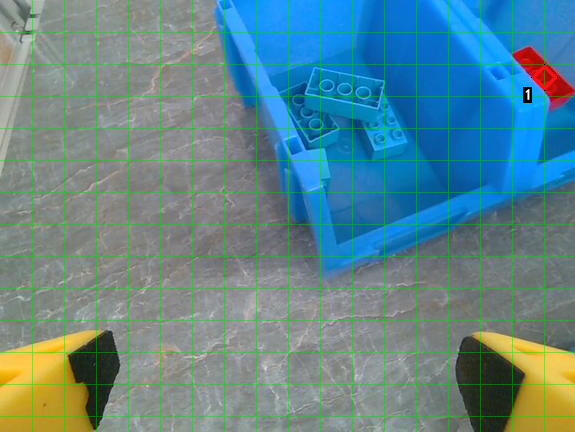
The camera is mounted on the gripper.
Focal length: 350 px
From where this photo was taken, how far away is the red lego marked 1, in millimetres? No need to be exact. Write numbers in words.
three hundred thirty-one millimetres

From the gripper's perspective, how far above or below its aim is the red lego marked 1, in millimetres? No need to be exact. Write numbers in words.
forty-six millimetres up

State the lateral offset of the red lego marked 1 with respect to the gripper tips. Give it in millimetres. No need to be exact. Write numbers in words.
two hundred forty-two millimetres right

